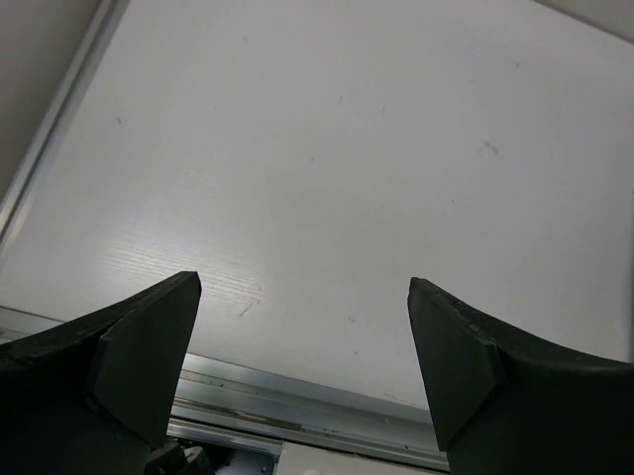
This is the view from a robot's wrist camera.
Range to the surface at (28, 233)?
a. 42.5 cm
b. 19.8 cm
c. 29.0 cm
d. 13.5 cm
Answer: a. 42.5 cm
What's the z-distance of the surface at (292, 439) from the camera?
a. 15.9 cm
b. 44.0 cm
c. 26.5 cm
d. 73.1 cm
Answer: b. 44.0 cm
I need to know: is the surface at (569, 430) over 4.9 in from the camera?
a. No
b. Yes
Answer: a. No
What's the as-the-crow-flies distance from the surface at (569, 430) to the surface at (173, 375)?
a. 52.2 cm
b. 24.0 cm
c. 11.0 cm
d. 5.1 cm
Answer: c. 11.0 cm
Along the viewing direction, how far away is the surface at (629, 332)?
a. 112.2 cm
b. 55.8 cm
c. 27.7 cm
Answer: b. 55.8 cm
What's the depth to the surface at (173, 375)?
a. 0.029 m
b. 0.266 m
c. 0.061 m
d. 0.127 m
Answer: d. 0.127 m
